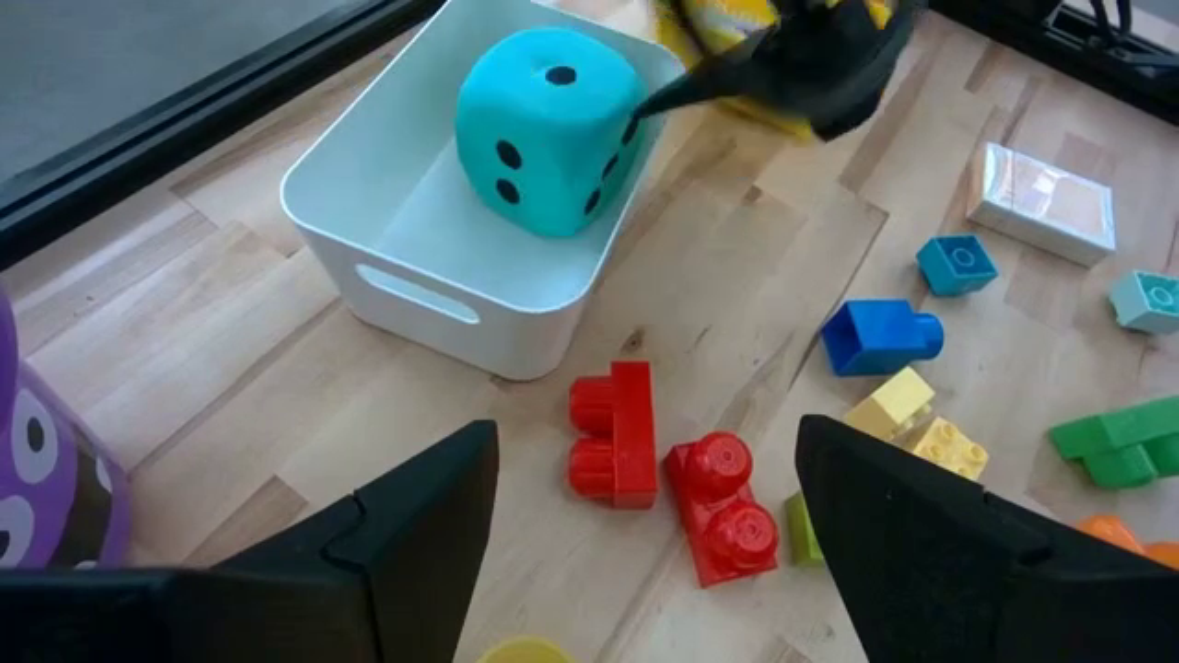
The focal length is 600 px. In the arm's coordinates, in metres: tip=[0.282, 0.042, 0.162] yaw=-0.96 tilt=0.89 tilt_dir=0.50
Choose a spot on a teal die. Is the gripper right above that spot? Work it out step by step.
Teal die: at (548, 129)
Going straight down, the gripper lands at: (564, 584)
Error right in the picture ≈ -0.020 m
Error up in the picture ≈ 0.192 m
Picture right, in the arm's axes = (cos(yaw), sin(yaw)) = (cos(-0.96), sin(-0.96)) = (0.574, -0.819)
Picture up, in the arm's axes = (-sin(yaw), cos(yaw)) = (0.819, 0.574)
Move = error right × picture right + error up × picture up = -0.020 × (0.574, -0.819) + 0.192 × (0.819, 0.574) = (0.146, 0.127) m
New position = tip + move = (0.282, 0.042) + (0.146, 0.127) = (0.428, 0.169) m
Length of the move = √(0.146² + 0.127²) = 0.194 m
Lined up (within 0.02 m)? 0.194 ≥ 0.02, so no
